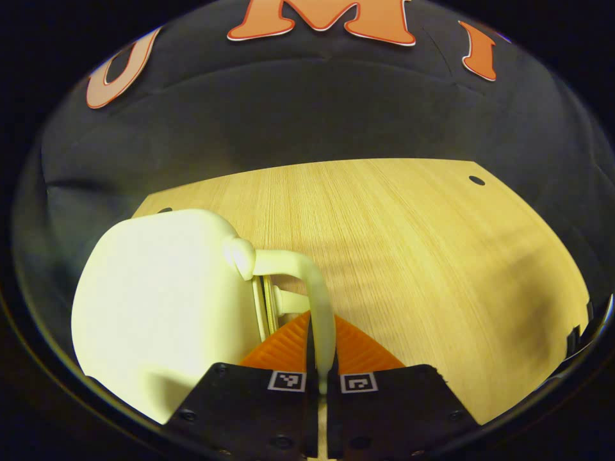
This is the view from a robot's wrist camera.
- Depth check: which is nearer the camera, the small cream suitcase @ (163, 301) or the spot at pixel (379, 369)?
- The spot at pixel (379, 369), it seems.
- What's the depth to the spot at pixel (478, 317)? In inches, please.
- About 8.3 in.
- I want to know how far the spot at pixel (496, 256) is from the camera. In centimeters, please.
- Its depth is about 28.5 cm.
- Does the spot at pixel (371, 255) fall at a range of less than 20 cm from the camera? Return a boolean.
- False
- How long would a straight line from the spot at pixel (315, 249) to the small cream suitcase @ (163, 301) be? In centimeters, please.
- Just about 26.2 cm.
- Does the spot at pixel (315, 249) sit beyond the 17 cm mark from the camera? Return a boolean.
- True
